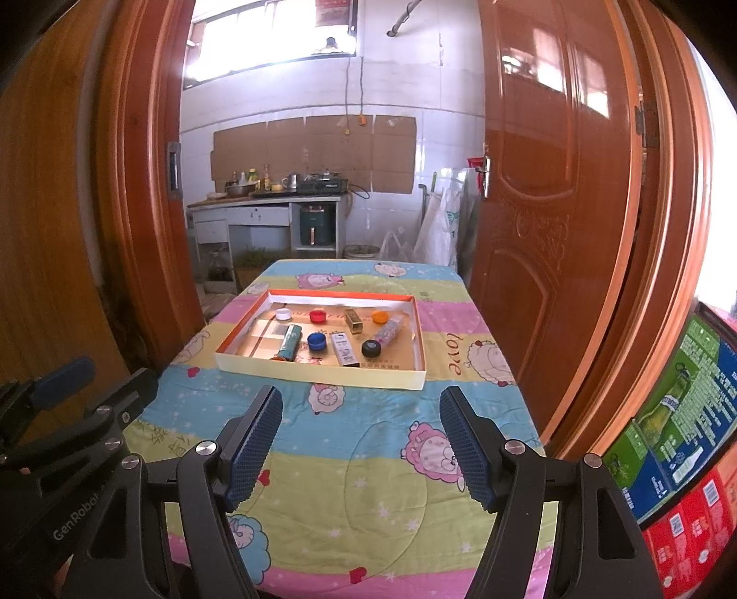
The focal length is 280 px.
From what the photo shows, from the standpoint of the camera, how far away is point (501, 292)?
3.121 feet

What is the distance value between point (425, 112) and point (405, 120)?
182 mm

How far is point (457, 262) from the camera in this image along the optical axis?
71.54 inches

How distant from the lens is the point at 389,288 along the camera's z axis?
660 mm

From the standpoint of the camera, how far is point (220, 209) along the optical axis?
5.836 ft

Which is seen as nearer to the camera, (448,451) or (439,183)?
(448,451)

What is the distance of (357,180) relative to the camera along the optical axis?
6.917 feet

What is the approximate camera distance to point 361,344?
1.417 ft

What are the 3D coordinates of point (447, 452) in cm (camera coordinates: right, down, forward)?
(9.2, 15.0, 27.7)

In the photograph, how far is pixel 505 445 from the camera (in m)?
0.07

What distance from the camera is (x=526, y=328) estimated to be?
765 mm

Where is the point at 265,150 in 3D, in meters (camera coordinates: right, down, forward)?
(-0.829, -1.394, 2.012)

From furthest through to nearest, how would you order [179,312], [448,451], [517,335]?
1. [517,335]
2. [179,312]
3. [448,451]

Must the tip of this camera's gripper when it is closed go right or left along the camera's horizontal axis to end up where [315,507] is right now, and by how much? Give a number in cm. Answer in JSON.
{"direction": "left", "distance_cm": 4.6}

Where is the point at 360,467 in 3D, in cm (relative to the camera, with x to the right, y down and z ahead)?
(-0.3, 15.5, 26.2)

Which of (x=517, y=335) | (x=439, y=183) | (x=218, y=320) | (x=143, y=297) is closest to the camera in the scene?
(x=143, y=297)

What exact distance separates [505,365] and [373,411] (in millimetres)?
233

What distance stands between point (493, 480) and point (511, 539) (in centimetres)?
2.4

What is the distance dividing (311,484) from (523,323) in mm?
791

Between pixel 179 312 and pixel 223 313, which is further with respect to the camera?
pixel 223 313

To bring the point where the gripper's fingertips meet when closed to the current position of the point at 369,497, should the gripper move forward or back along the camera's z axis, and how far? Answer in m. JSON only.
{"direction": "forward", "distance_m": 0.102}

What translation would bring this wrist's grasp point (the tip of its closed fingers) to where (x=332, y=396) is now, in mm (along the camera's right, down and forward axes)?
(-41, 67, 225)

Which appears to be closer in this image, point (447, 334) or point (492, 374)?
point (492, 374)

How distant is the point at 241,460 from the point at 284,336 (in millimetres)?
400

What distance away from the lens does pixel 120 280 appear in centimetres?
30.6

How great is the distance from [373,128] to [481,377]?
7.159 feet

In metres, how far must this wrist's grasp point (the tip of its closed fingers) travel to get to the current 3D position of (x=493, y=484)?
0.07
